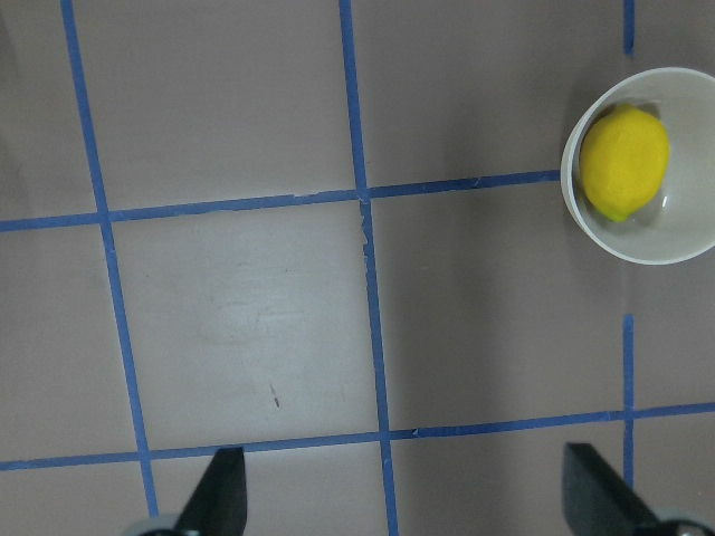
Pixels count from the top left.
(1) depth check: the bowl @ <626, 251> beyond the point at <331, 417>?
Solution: No.
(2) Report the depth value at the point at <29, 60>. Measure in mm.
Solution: Its depth is about 454 millimetres.
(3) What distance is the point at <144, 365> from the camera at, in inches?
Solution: The depth is 19.8 inches.
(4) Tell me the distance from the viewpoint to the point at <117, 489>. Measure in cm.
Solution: Somewhere near 52.5 centimetres.
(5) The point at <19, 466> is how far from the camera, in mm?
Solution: About 521 millimetres.
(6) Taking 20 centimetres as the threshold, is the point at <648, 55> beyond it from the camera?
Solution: Yes.
